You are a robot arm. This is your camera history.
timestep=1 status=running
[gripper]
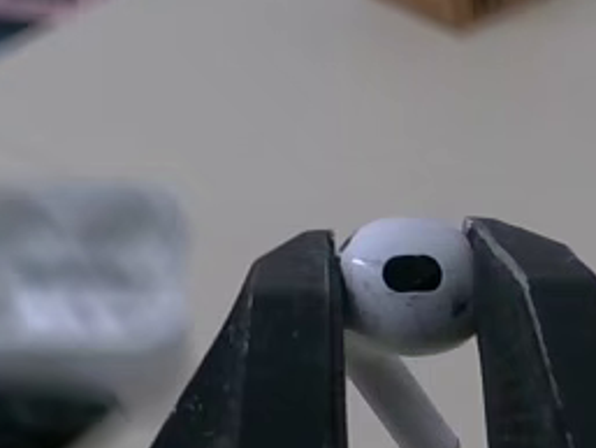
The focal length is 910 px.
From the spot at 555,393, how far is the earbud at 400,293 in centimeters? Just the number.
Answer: 2.7
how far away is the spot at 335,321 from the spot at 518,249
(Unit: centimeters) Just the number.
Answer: 2.3
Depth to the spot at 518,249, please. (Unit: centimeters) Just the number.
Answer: 8.9
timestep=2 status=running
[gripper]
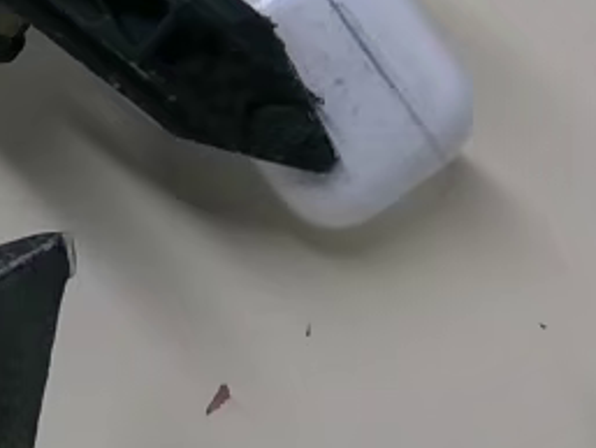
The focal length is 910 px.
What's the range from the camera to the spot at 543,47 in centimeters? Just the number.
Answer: 25.4
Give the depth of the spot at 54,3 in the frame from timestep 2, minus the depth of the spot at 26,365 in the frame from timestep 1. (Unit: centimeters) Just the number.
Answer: -5.0
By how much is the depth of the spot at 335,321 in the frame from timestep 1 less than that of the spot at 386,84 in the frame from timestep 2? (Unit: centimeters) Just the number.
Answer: 11.2
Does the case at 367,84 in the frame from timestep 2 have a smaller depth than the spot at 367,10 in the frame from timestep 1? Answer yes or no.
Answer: yes
